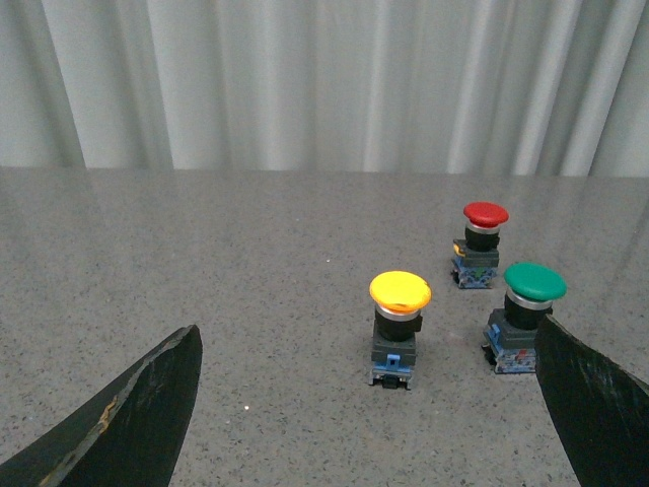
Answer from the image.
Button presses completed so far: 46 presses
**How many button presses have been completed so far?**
So far, 46 presses have been completed.

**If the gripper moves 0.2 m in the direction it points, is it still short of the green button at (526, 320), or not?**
no

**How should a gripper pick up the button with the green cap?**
Grip it gently around its body below the cap, so the cap isn't pressed.

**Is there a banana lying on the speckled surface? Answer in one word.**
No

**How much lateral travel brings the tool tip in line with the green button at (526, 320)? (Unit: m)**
0.129 m to the right

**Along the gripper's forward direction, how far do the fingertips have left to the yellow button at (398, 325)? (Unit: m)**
0.124 m

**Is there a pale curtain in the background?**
Yes, there is.

